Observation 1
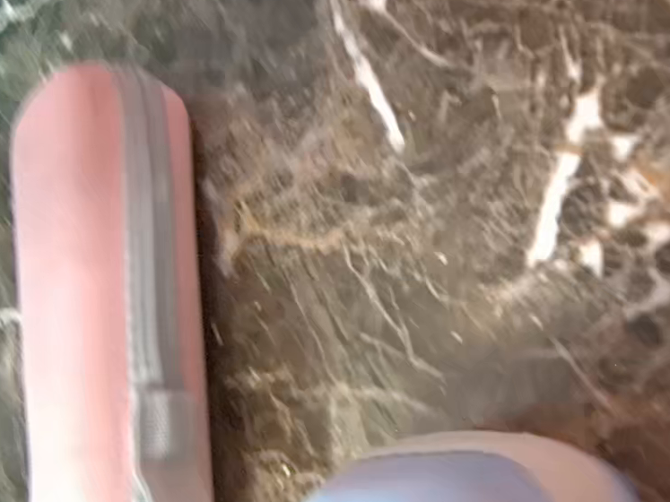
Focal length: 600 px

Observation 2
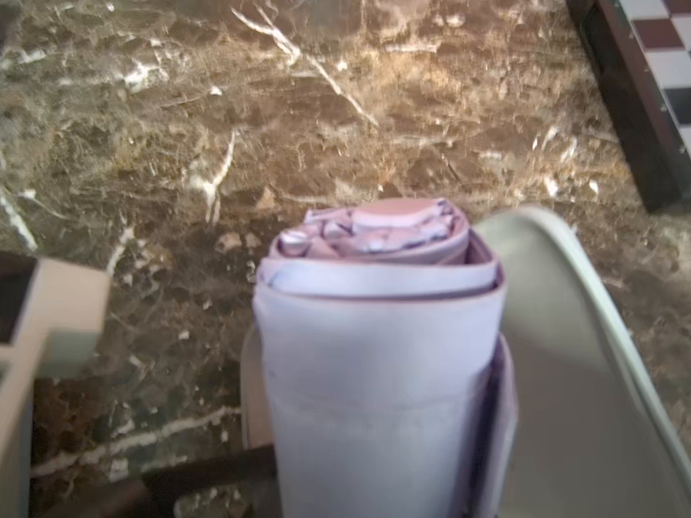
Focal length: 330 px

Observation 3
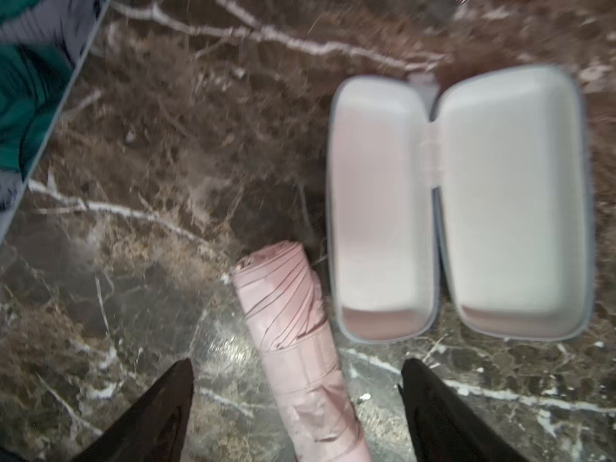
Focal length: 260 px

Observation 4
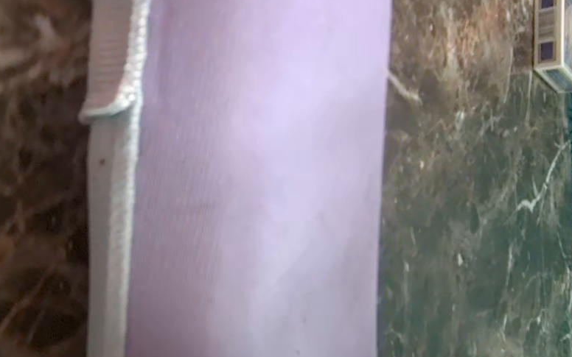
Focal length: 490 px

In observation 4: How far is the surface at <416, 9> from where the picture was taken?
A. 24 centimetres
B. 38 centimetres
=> A.
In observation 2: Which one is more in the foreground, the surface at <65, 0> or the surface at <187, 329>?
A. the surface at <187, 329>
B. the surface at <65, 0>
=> A.
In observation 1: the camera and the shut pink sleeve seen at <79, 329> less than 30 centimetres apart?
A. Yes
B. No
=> A.
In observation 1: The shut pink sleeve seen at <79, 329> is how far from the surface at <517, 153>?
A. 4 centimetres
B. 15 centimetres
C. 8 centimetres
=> B.
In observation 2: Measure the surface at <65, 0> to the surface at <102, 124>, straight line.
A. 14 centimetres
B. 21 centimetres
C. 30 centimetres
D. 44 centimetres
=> A.
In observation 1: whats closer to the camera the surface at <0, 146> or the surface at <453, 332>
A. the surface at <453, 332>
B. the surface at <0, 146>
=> A.
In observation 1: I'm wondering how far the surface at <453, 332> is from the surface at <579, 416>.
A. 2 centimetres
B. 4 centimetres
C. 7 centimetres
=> B.
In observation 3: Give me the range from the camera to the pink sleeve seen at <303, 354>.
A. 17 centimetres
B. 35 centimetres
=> A.
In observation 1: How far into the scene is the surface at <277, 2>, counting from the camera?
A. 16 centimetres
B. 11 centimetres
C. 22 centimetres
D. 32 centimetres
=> C.
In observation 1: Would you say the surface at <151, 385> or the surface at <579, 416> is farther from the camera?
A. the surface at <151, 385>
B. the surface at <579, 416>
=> A.
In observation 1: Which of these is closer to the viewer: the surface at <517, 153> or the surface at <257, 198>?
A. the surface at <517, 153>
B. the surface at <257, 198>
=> A.
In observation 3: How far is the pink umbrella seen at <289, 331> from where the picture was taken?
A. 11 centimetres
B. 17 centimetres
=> B.
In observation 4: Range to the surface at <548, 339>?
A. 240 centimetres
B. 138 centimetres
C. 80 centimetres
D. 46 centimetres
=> D.
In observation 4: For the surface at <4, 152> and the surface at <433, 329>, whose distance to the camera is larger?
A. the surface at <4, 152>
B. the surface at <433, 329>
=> B.
